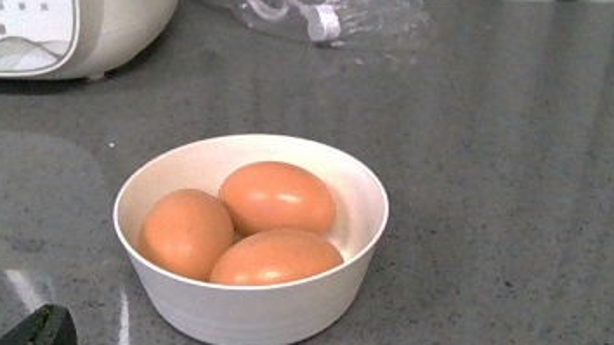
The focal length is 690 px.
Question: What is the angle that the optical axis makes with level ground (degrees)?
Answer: 31

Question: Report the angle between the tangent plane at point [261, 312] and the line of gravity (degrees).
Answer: 15

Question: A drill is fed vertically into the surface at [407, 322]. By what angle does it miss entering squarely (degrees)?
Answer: 0

